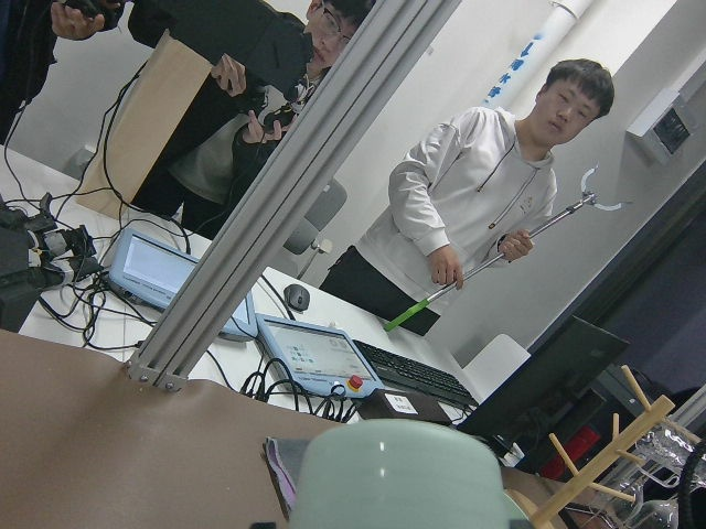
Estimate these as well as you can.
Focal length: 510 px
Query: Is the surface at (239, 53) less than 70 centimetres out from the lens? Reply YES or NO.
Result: NO
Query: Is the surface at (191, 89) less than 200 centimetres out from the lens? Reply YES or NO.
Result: YES
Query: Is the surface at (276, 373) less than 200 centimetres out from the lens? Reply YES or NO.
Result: YES
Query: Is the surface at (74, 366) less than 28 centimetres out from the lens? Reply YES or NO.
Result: NO
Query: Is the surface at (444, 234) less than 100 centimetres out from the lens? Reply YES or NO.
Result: NO
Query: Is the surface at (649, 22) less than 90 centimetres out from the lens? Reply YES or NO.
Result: NO
